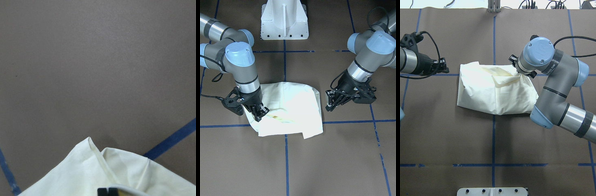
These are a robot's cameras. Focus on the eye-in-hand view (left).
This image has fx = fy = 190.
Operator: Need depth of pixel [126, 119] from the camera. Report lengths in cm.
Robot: Close to 21.8 cm.
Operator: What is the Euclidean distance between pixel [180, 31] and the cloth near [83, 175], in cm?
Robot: Roughly 20.1 cm.
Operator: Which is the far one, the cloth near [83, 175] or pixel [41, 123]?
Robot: Pixel [41, 123] is more distant.
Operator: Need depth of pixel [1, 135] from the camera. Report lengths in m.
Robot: Maybe 0.251 m.
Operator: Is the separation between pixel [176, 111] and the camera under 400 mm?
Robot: Yes.
